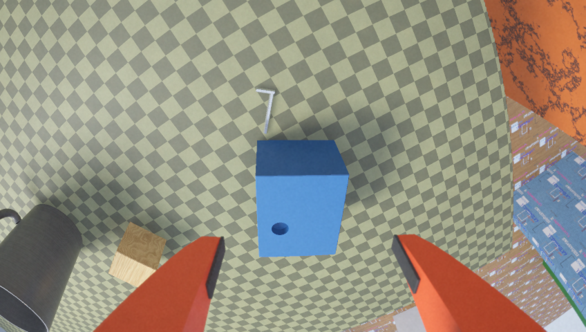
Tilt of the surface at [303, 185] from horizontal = 0 degrees
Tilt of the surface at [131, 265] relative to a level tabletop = 0 degrees
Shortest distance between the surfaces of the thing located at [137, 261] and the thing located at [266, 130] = 0.17 m
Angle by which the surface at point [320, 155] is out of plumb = 0 degrees
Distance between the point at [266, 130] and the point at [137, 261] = 0.18 m
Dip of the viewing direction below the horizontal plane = 59 degrees
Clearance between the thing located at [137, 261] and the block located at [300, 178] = 0.11 m
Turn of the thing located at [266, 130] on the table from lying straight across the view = 79 degrees
